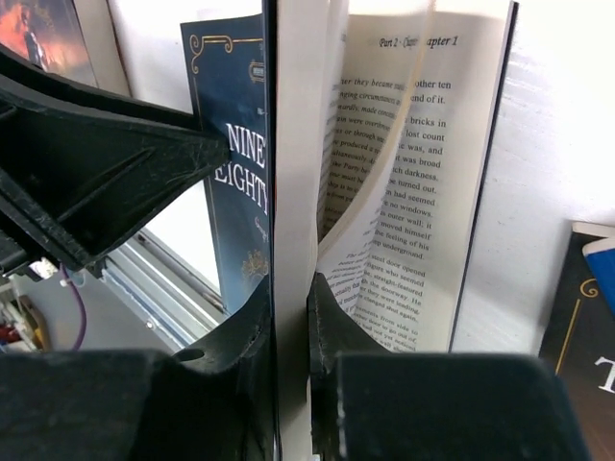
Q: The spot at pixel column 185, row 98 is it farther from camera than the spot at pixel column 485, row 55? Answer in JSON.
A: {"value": true}
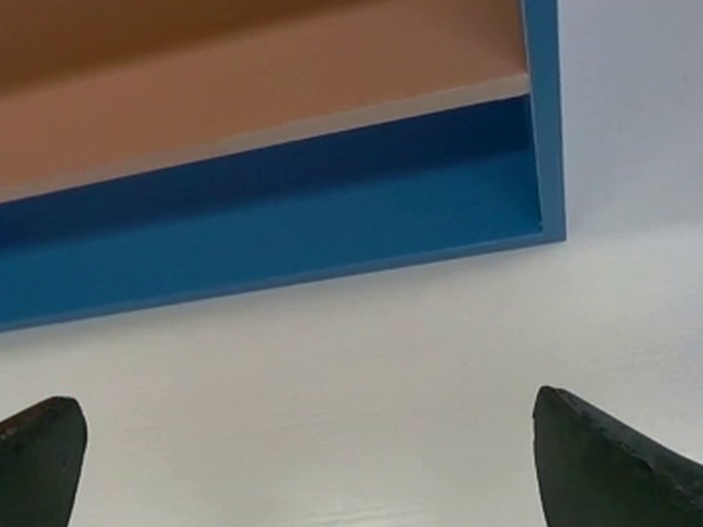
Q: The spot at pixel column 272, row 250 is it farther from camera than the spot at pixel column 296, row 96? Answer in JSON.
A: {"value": true}
